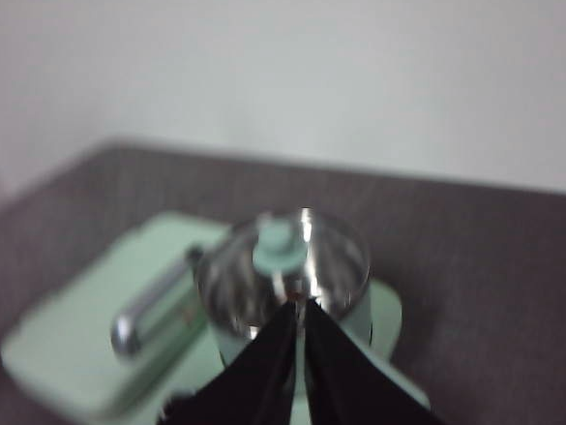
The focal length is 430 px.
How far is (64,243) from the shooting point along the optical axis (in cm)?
75.3

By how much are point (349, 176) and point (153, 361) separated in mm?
491

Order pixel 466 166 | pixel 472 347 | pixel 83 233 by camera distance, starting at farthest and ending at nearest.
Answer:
pixel 83 233 → pixel 466 166 → pixel 472 347

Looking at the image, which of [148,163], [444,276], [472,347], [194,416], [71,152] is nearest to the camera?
[194,416]

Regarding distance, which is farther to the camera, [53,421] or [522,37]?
[522,37]

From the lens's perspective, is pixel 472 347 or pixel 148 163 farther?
pixel 148 163

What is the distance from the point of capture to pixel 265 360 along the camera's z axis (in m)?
0.09

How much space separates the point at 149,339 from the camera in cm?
42.5

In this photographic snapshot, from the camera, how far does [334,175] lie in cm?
80.1

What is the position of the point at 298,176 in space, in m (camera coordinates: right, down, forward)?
(0.029, -0.068, 0.821)

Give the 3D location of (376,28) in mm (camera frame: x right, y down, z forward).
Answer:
(139, -273, 645)

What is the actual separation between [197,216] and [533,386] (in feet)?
1.78

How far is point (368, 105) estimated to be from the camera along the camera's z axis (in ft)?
2.37

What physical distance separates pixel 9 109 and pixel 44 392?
1.12 m

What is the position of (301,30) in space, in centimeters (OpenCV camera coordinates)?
(3.0, -29.5, 70.6)

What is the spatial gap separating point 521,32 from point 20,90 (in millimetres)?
1197

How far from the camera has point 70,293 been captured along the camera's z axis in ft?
1.69

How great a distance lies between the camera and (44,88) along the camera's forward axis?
1.13m

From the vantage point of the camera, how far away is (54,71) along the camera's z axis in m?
1.07

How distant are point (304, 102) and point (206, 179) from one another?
0.25 meters

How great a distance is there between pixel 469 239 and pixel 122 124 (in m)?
0.82

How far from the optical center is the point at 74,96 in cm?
108.6

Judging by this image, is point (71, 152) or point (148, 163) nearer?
point (148, 163)
